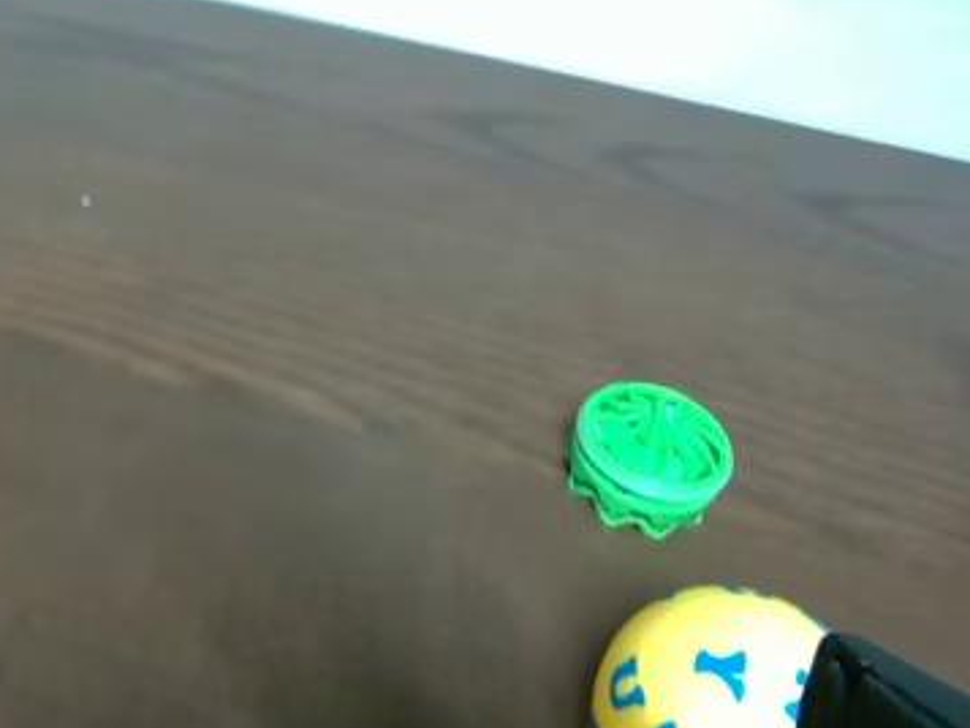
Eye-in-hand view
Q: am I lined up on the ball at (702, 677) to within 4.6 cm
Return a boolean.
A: False
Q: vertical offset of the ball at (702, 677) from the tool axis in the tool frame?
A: Down: 6.8 cm
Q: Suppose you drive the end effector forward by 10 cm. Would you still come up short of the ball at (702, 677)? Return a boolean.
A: False
